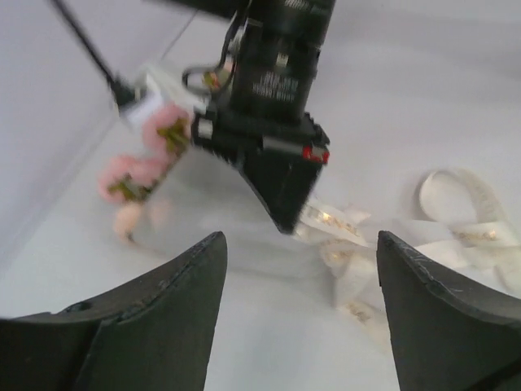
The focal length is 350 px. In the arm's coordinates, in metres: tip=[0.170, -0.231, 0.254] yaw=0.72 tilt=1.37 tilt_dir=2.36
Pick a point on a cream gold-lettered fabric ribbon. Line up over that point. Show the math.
Cream gold-lettered fabric ribbon: pixel (486, 246)
Going straight down, the gripper lands at: (374, 318)
Gap right in the image ≈ 0.121 m
Gap up in the image ≈ 0.065 m
Image right, in the arm's axes = (cos(yaw), sin(yaw)) = (cos(0.72), sin(0.72)) = (0.752, 0.659)
Image up, in the arm's axes = (-sin(yaw), cos(yaw)) = (-0.659, 0.752)
Move = gap right × image right + gap up × image up = 0.121 × (0.752, 0.659) + 0.065 × (-0.659, 0.752) = (0.048, 0.129) m
New position = tip + move = (0.170, -0.231) + (0.048, 0.129) = (0.218, -0.102) m
Distance to move = √(0.048² + 0.129²) = 0.138 m
Lined up before the move (within 0.02 m)? 0.138 ≥ 0.02, so no
